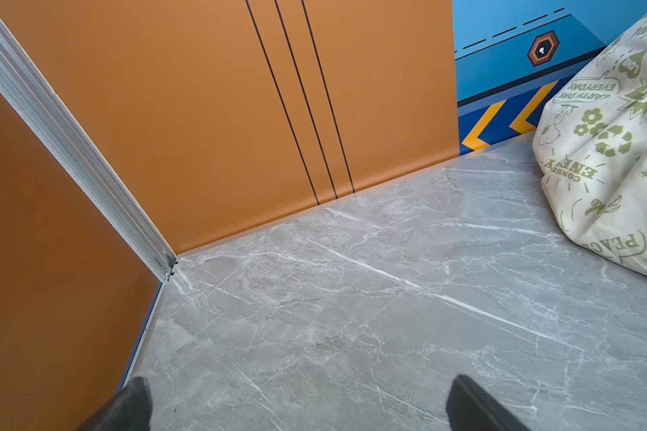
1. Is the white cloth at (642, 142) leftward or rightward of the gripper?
Right
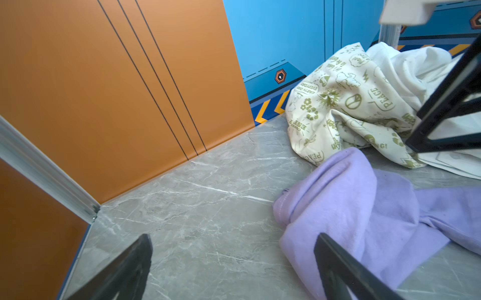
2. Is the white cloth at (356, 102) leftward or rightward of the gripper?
Right
